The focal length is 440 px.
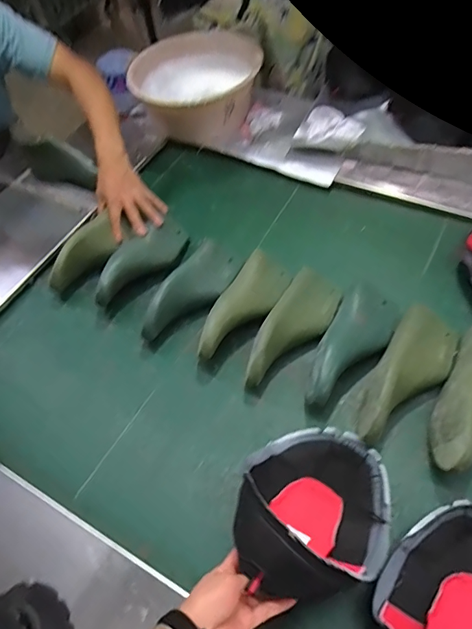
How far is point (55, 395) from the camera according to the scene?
76.1 centimetres

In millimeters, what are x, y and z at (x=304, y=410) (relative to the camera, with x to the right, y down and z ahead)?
(107, 150, 690)

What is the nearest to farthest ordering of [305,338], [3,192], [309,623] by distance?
[309,623] < [305,338] < [3,192]

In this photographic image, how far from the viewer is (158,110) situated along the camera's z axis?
992 millimetres

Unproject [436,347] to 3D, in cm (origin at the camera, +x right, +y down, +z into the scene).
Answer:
(30.4, 5.1, 66.9)

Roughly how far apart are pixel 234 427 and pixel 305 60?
3.065 feet

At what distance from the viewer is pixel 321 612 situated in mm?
528

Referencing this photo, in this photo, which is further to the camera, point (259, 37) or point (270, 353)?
point (259, 37)

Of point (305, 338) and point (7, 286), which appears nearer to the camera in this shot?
point (305, 338)

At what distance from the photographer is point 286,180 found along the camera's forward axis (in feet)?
3.208

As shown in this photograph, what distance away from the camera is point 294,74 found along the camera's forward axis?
1.118 meters

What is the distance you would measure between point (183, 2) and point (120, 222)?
0.418 m

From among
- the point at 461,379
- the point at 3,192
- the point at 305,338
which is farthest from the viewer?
the point at 3,192

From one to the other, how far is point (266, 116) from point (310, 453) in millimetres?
795

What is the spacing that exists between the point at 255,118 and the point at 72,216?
1.588 feet

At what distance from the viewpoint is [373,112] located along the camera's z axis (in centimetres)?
102.3

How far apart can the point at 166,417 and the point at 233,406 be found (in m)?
0.107

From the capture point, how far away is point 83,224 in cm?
90.1

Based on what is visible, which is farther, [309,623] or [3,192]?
[3,192]

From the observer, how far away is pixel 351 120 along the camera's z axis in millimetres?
1013

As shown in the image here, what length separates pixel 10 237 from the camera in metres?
0.944

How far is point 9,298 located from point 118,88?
24.61 inches

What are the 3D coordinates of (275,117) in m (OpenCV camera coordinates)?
(0.095, -0.470, 1.053)
